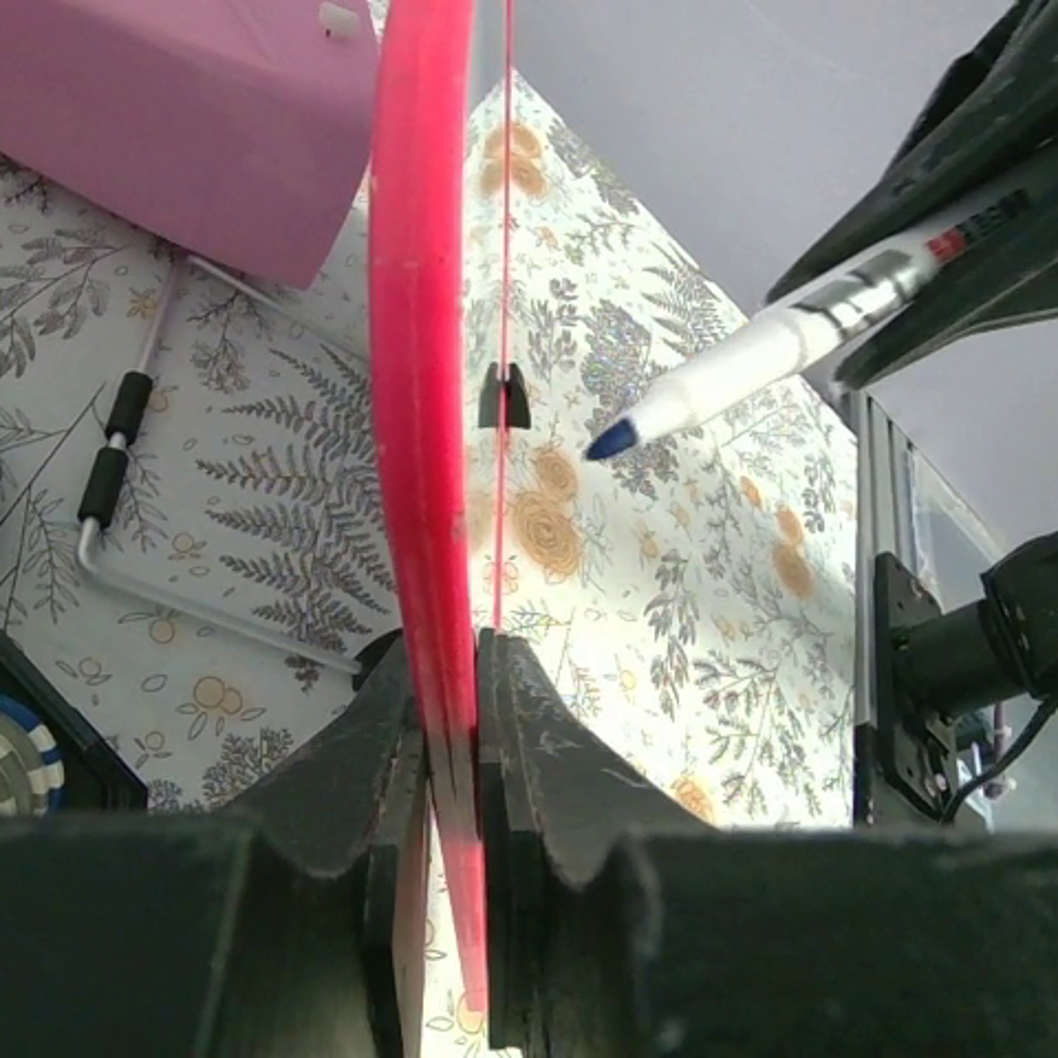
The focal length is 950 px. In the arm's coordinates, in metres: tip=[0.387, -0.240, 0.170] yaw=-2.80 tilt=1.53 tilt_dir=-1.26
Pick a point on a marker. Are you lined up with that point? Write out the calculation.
Marker: at (810, 325)
Where the gripper would land if lowered straight down: (110, 896)
Offset right in the image ≈ 0.009 m
Offset up in the image ≈ 0.024 m
Image right, in the arm's axes = (cos(yaw), sin(yaw)) = (cos(-2.80), sin(-2.80)) = (-0.942, -0.335)
Image up, in the arm's axes = (-sin(yaw), cos(yaw)) = (0.335, -0.942)
Move = offset right × image right + offset up × image up = 0.009 × (-0.942, -0.335) + 0.024 × (0.335, -0.942) = (0.000, -0.026) m
New position = tip + move = (0.387, -0.240) + (0.000, -0.026) = (0.387, -0.266) m
Length of the move = √(0.000² + (-0.026)²) = 0.026 m
Lined up (within 0.02 m)? 0.026 ≥ 0.02, so no
